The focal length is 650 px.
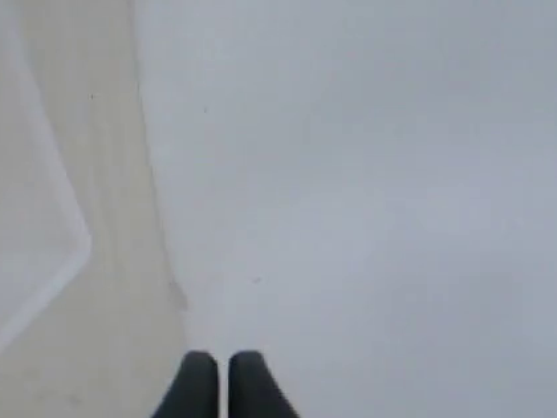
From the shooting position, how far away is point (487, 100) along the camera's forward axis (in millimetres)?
366

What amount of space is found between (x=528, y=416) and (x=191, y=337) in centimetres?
22.3

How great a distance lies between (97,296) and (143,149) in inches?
4.36

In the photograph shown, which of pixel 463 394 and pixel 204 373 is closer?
pixel 204 373

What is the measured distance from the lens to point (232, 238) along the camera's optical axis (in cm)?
43.9

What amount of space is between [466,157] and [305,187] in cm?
9.7

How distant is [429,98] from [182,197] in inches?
6.85

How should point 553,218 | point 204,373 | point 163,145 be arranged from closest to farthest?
point 204,373
point 553,218
point 163,145

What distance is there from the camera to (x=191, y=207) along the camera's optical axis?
17.54 inches

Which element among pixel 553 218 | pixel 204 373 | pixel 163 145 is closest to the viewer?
pixel 204 373

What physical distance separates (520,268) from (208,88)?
21.7 cm

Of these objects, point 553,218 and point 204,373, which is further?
point 553,218

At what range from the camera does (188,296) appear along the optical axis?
1.511 ft

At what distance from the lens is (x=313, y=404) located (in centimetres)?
44.4

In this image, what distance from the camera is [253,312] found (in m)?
0.445

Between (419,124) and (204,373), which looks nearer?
(204,373)

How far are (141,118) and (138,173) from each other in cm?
3.8

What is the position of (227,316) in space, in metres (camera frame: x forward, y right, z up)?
(0.453, -0.036, -0.075)

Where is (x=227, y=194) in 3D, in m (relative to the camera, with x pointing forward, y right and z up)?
(0.434, -0.034, 0.010)

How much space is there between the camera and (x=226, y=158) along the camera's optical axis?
429 millimetres

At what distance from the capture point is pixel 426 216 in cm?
38.9

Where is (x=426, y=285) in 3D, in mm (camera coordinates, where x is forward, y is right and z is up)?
(397, 88, -46)

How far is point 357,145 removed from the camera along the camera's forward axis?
0.396 m
